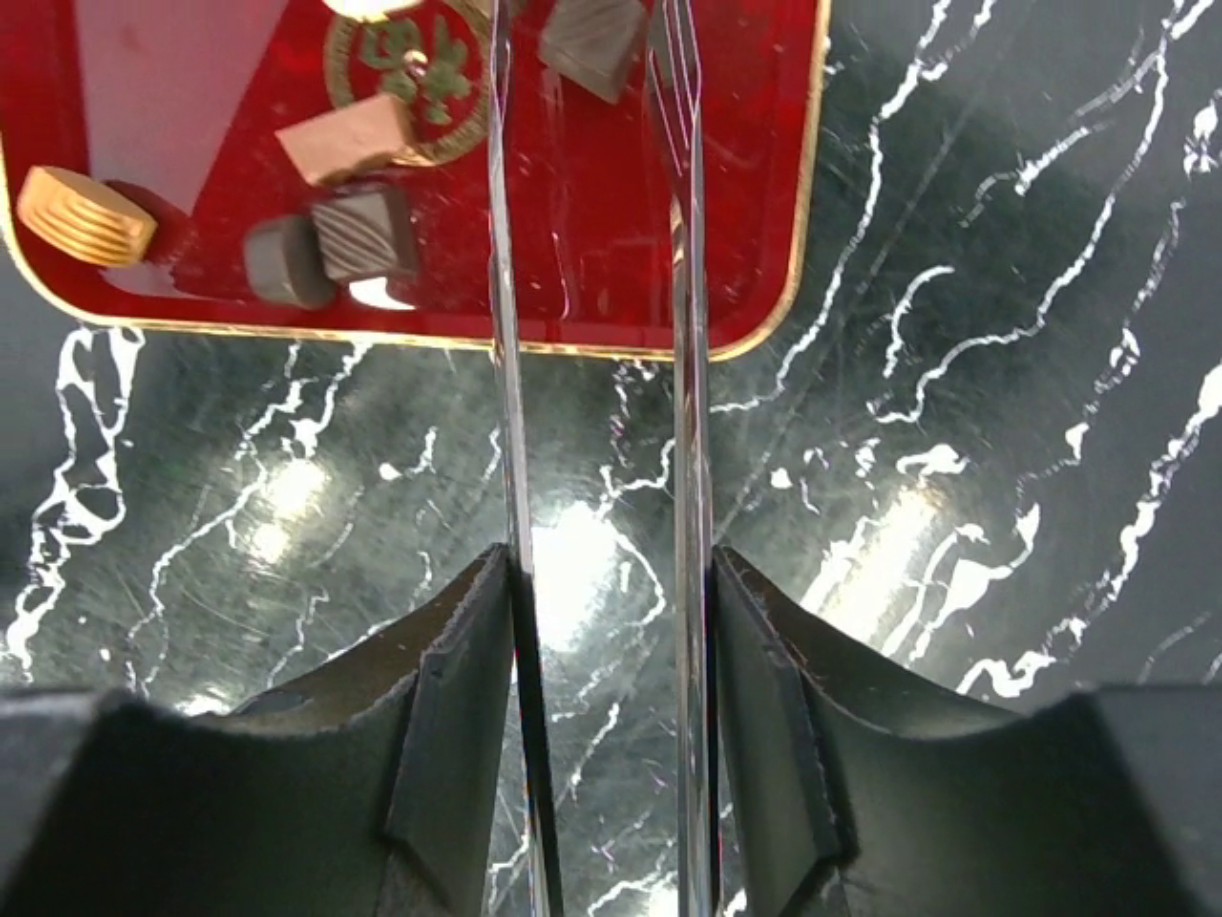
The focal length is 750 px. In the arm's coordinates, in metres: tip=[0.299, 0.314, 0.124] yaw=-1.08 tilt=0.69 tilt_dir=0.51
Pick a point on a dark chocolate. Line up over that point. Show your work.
Dark chocolate: pixel (287, 272)
Where the gripper would land: (620, 463)
Error right in the image ≈ -0.095 m
Error up in the image ≈ 0.063 m
Image right, in the arm's axes = (cos(yaw), sin(yaw)) = (cos(-1.08), sin(-1.08)) = (0.471, -0.882)
Image up, in the arm's axes = (-sin(yaw), cos(yaw)) = (0.882, 0.471)
Move = error right * image right + error up * image up = -0.095 * (0.471, -0.882) + 0.063 * (0.882, 0.471) = (0.011, 0.113) m
Target = tip + move = (0.299, 0.314) + (0.011, 0.113) = (0.310, 0.427) m
Distance to move = sqrt(0.011^2 + 0.113^2) = 0.114 m
Lined up before moving (within 0.02 m)? 0.114 >= 0.02, so no
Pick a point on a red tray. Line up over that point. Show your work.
Red tray: pixel (155, 96)
Where the gripper would land: (620, 463)
Error right in the image ≈ -0.142 m
Error up in the image ≈ 0.119 m
Image right, in the arm's axes = (cos(yaw), sin(yaw)) = (cos(-1.08), sin(-1.08)) = (0.471, -0.882)
Image up, in the arm's axes = (-sin(yaw), cos(yaw)) = (0.882, 0.471)
Move = error right * image right + error up * image up = -0.142 * (0.471, -0.882) + 0.119 * (0.882, 0.471) = (0.038, 0.181) m
Target = tip + move = (0.299, 0.314) + (0.038, 0.181) = (0.337, 0.495) m
Distance to move = sqrt(0.038^2 + 0.181^2) = 0.185 m
Lined up before moving (within 0.02 m)? 0.185 >= 0.02, so no
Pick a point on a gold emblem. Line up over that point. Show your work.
Gold emblem: pixel (422, 56)
Where the gripper would land: (620, 463)
Error right in the image ≈ -0.058 m
Error up in the image ≈ 0.129 m
Image right, in the arm's axes = (cos(yaw), sin(yaw)) = (cos(-1.08), sin(-1.08)) = (0.471, -0.882)
Image up, in the arm's axes = (-sin(yaw), cos(yaw)) = (0.882, 0.471)
Move = error right * image right + error up * image up = -0.058 * (0.471, -0.882) + 0.129 * (0.882, 0.471) = (0.086, 0.112) m
Target = tip + move = (0.299, 0.314) + (0.086, 0.112) = (0.385, 0.426) m
Distance to move = sqrt(0.086^2 + 0.112^2) = 0.141 m
Lined up before moving (within 0.02 m)? 0.141 >= 0.02, so no
